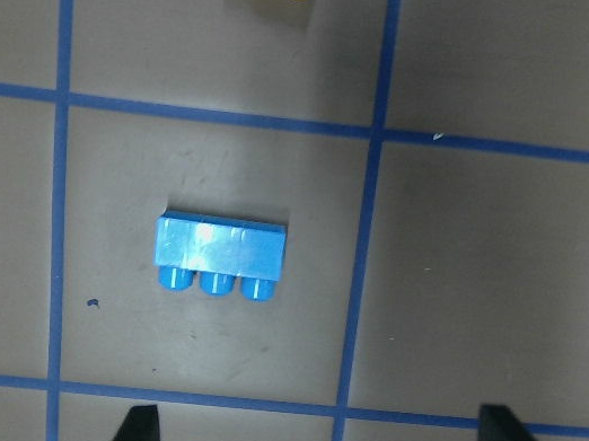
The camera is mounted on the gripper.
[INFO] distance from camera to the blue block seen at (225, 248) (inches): 15.3
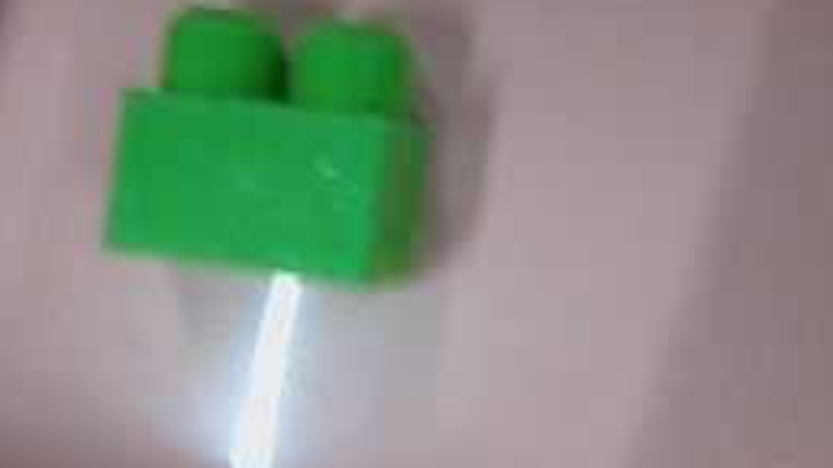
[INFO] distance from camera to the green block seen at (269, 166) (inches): 12.8
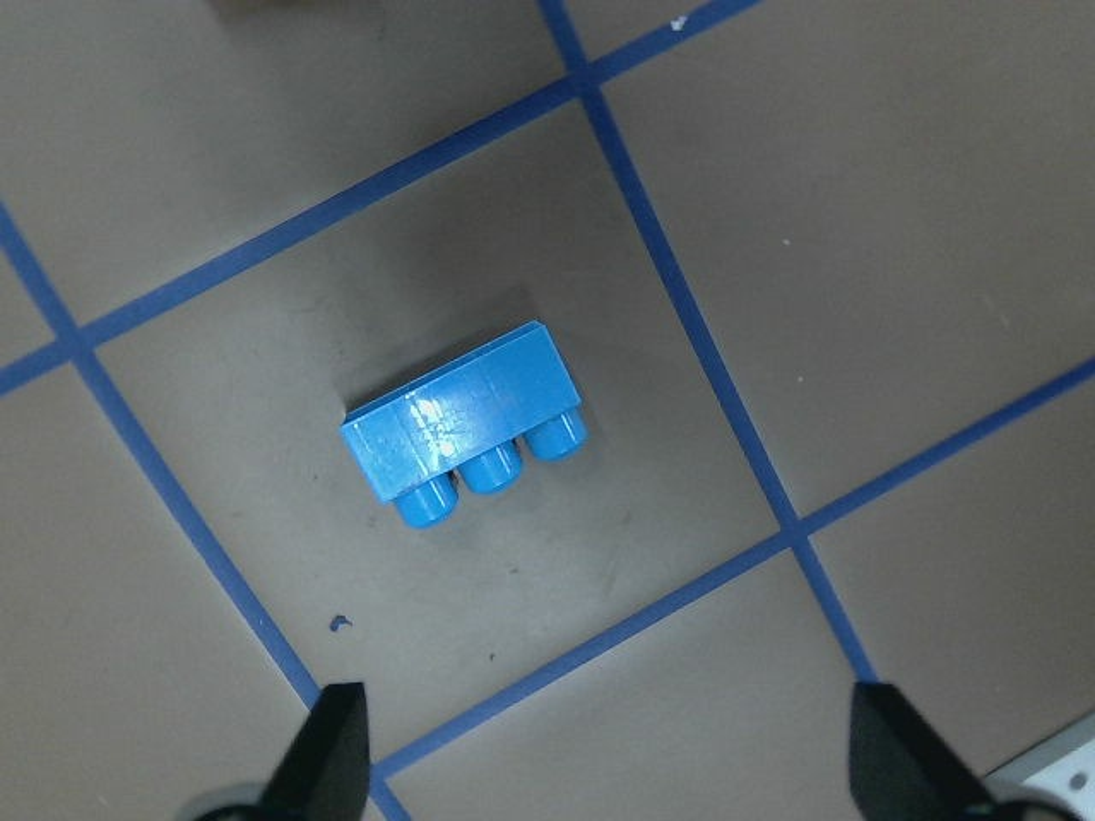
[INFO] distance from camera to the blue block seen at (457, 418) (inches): 12.8
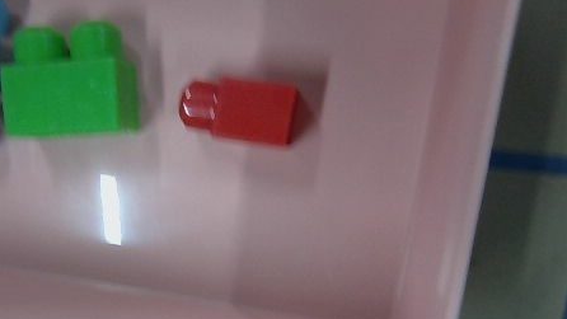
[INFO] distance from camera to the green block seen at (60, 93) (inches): 12.0
